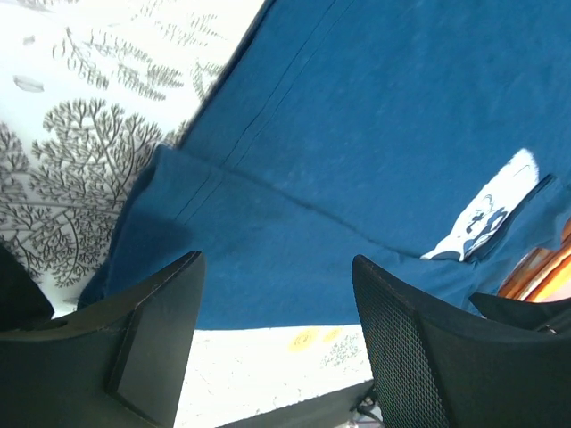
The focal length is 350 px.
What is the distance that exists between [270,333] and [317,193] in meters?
0.13

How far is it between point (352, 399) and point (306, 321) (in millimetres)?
345

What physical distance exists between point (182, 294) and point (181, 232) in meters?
0.04

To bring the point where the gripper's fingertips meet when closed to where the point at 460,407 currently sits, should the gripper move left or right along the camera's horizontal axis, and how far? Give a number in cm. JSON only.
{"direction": "right", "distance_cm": 3.4}

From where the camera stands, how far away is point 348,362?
0.41 m

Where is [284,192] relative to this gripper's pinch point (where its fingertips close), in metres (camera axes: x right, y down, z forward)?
(0.004, -0.031, 0.027)

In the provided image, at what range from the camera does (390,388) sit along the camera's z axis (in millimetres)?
95

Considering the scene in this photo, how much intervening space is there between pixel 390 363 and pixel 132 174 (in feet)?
0.35

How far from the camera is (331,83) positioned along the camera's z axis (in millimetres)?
151

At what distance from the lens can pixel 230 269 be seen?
0.19 m

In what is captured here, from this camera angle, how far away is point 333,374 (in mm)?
407

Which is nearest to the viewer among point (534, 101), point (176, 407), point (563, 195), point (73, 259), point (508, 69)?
point (176, 407)

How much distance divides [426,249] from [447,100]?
15.8 cm

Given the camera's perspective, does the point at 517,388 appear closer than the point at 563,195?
Yes

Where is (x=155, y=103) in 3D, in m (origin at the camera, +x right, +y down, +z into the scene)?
(-0.042, -0.039, 0.118)

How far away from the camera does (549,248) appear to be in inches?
20.20

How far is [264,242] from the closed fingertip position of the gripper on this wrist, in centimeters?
3.9

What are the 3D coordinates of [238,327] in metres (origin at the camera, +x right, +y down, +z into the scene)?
(-0.025, 0.070, 0.221)

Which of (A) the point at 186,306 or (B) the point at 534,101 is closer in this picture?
(A) the point at 186,306

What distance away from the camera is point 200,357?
0.23m

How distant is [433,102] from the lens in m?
0.20

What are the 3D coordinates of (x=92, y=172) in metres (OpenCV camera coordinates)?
(-0.065, -0.016, 0.121)

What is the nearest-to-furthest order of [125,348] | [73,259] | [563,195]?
1. [125,348]
2. [73,259]
3. [563,195]

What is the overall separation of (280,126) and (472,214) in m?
0.26

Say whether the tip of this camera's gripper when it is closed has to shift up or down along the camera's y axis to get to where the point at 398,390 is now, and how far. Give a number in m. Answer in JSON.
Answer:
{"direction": "down", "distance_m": 0.026}

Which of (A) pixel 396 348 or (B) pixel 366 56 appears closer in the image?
(A) pixel 396 348

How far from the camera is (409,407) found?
8.2 centimetres
